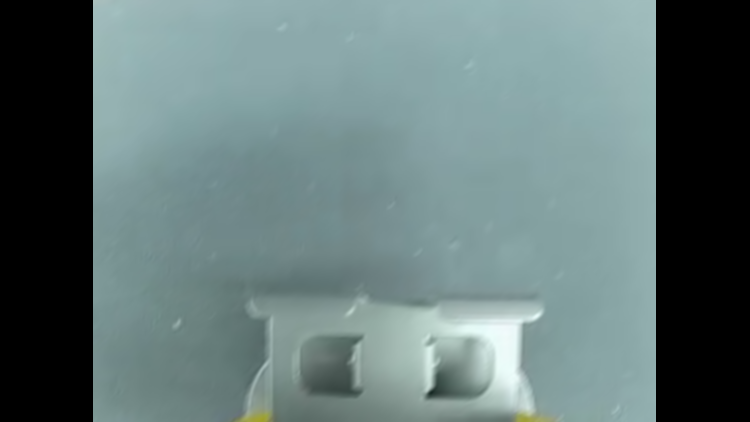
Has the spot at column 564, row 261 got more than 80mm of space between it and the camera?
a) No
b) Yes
b
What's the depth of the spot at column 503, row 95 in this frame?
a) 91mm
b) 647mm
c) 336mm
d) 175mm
d
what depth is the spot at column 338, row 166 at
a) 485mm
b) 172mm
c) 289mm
b
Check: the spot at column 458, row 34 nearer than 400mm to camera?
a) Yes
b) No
a
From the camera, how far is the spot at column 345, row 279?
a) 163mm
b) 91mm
a
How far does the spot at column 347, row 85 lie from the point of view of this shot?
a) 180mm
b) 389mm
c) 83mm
a
